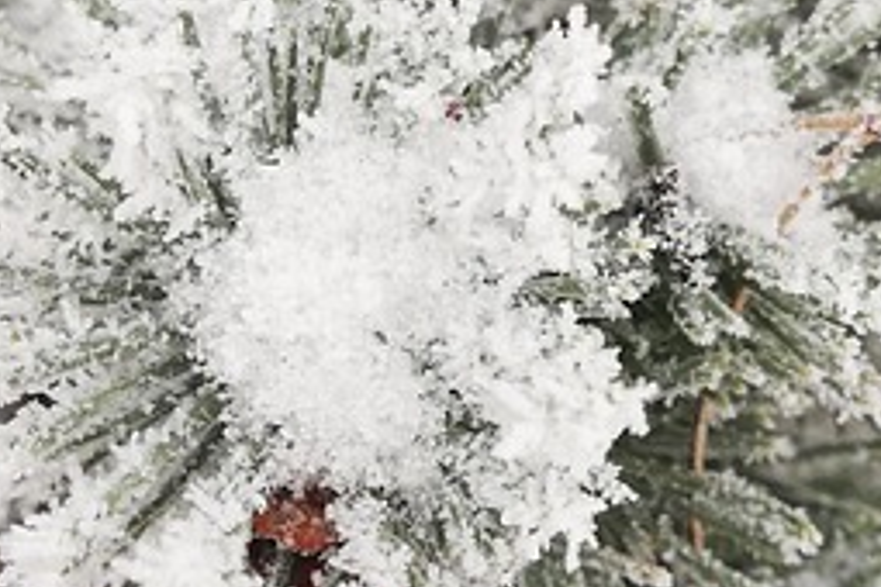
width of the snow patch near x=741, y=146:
1.5 centimetres
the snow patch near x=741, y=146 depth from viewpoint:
33.5 centimetres
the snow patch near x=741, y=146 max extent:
2.3 centimetres
